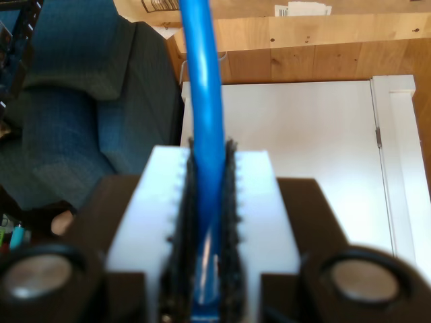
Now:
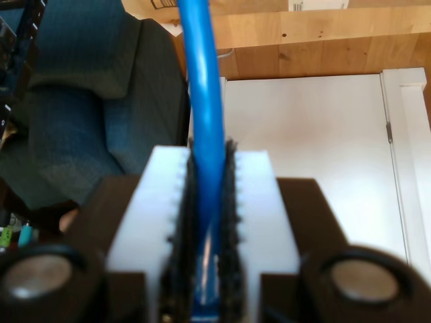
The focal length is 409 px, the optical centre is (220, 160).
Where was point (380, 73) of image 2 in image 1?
[370, 79]
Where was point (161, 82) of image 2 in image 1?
[155, 85]
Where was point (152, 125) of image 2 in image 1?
[145, 127]
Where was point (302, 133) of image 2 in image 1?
[293, 137]
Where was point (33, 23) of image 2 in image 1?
[29, 24]
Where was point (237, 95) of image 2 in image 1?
[230, 99]
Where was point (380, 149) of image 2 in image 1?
[370, 154]
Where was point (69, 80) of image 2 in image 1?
[63, 81]
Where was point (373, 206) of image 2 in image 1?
[362, 210]
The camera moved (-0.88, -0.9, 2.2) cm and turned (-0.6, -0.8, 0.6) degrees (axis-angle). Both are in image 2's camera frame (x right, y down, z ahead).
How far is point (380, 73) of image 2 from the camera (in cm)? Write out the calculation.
Same point in image 1: (370, 79)
Lens distortion: small
With the camera's turn undone = (370, 79) rotated by (0.6, 0.8, -0.6) degrees = (376, 72)
Shift in x = 376 - 380 = -4 px, too small to triangulate
Depth: about 206.1 cm
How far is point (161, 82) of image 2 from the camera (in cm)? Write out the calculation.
Same point in image 1: (155, 85)
Lens distortion: small
With the camera's turn undone = (155, 85) rotated by (0.6, 0.8, -0.6) degrees = (160, 81)
Shift in x = 160 - 161 = -1 px, too small to triangulate
Depth: about 157.4 cm
